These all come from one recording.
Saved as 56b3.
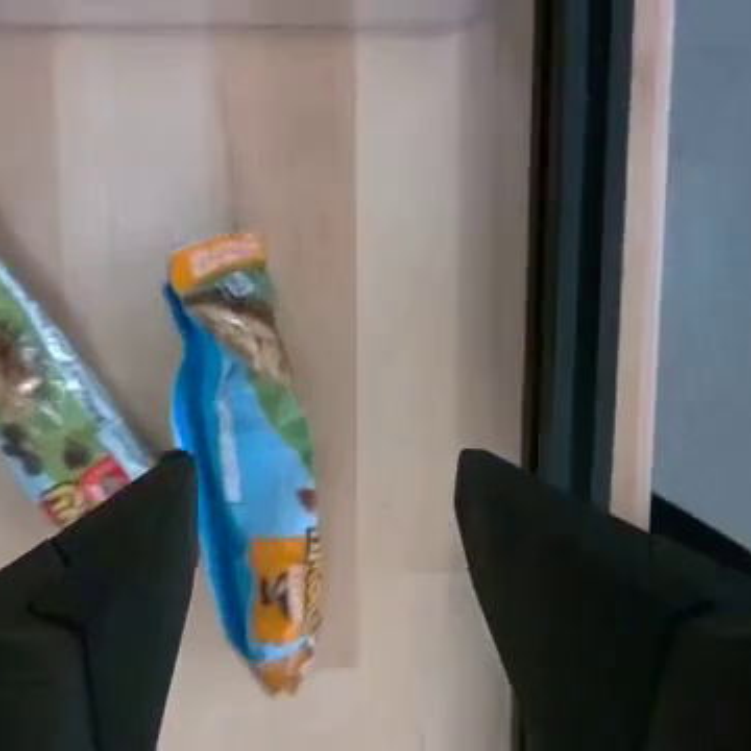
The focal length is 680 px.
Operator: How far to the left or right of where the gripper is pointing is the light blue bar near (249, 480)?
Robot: The lateral move that lines the hand up with the light blue bar near (249, 480) is 1.9 centimeters to the left.
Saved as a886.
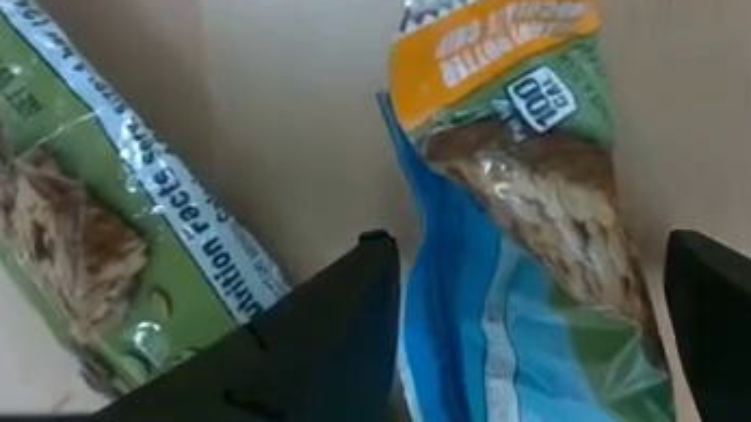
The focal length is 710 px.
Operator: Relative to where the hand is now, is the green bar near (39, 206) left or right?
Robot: Relative to the gripper, the green bar near (39, 206) is on the left.
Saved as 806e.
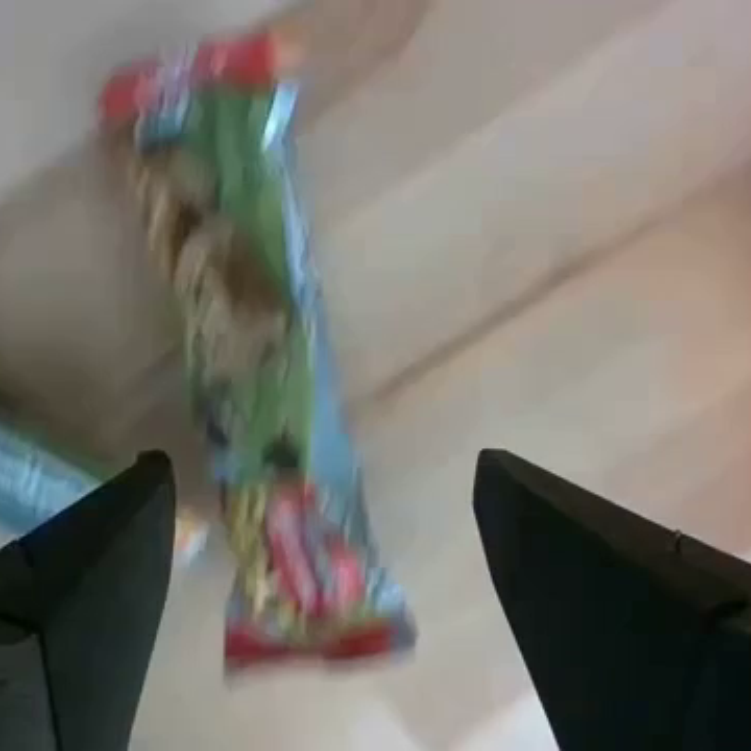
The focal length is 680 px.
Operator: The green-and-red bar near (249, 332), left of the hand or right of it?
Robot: To bring the tool in line with the green-and-red bar near (249, 332), nudge it left.
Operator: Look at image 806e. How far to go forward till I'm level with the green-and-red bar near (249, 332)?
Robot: Projected onto the approach axis, the distance from the fingertips to the green-and-red bar near (249, 332) comes to 2.7 centimeters.
